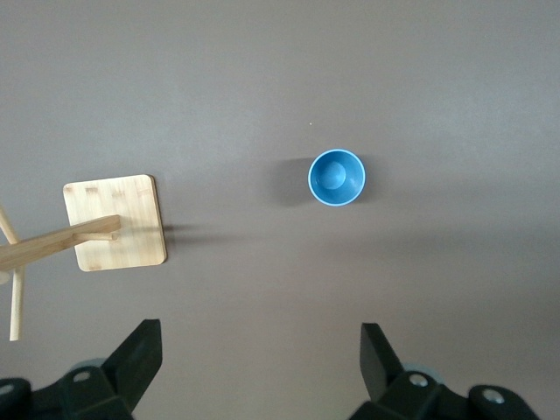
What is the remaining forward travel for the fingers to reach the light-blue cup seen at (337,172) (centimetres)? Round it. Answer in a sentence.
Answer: Projected onto the approach axis, the distance from the fingertips to the light-blue cup seen at (337,172) comes to 41 centimetres.
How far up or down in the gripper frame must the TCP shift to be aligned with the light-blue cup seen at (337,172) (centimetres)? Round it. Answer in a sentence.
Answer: In gripper coordinates, the vertical correction needed to align with the light-blue cup seen at (337,172) is 9 centimetres up.
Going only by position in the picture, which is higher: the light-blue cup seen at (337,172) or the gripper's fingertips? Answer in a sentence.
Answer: The light-blue cup seen at (337,172) is higher in the picture.
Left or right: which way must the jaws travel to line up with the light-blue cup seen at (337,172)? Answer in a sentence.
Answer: Measured against the claw, the light-blue cup seen at (337,172) lies right.
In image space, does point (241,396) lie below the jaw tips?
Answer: Yes.
